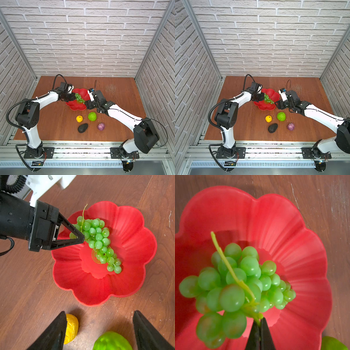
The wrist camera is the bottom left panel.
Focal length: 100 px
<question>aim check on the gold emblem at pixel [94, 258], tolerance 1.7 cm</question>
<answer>No.</answer>
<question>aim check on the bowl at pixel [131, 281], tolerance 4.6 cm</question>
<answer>No.</answer>
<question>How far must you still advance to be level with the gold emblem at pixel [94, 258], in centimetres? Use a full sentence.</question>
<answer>Along the tool axis, the gold emblem at pixel [94, 258] sits beyond the tool tip by 19.5 cm.</answer>
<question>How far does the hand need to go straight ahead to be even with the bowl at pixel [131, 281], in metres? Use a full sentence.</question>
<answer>For the fingertips to be even with the bowl at pixel [131, 281], the arm must advance 0.103 m.</answer>
